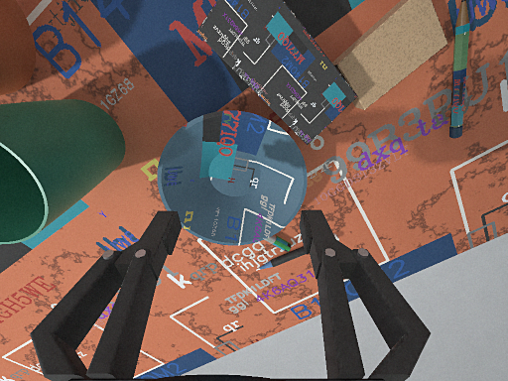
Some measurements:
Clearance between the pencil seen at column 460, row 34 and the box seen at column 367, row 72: 1.5 cm
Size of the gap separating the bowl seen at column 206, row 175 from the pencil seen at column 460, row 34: 13.6 cm
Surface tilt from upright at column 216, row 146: 49 degrees
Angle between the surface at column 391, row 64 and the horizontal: 0 degrees
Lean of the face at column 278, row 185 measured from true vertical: 49 degrees
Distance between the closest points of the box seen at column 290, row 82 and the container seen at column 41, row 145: 9.5 cm
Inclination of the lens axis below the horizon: 62 degrees
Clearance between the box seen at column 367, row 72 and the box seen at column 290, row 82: 0.5 cm
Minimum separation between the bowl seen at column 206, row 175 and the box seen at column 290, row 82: 0.4 cm
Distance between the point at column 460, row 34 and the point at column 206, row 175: 22.2 cm
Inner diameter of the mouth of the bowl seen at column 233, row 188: 11.5 cm
